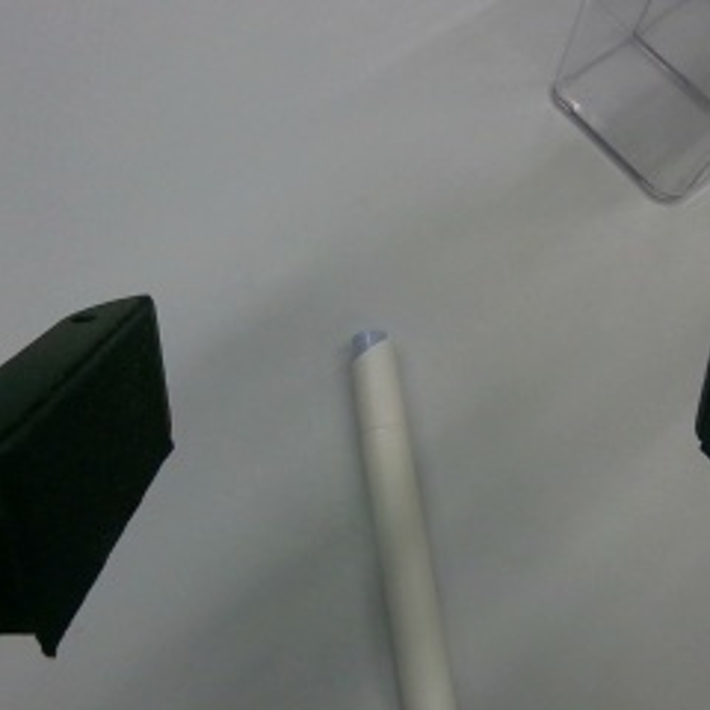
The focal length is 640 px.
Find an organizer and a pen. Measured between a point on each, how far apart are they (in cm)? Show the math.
Organizer: at (690, 90), depth ≈ 21.8 cm
Pen: at (397, 513), depth ≈ 16.7 cm
Offset across the image ≈ 16.6 cm
Depth offset = 21.8 − 16.7 = 5.1 cm
Total distance = √(offset across the image² + depth offset²) = √(16.6² + 5.1²) = 17.4 cm
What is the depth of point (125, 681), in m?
0.16
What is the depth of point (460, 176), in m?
0.21
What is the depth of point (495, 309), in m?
0.20
